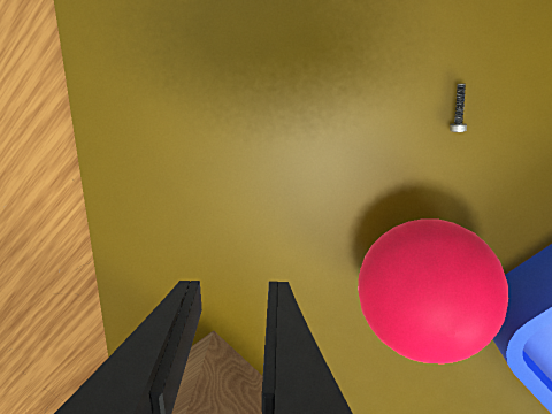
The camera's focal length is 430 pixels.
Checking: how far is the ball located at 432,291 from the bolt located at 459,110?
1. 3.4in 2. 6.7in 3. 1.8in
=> 1
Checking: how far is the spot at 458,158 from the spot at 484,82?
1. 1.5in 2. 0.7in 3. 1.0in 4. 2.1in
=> 1
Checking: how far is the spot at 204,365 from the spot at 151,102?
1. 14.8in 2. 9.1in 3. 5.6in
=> 3
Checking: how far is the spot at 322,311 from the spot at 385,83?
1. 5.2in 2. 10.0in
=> 1
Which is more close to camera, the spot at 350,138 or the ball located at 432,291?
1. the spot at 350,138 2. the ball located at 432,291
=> 2
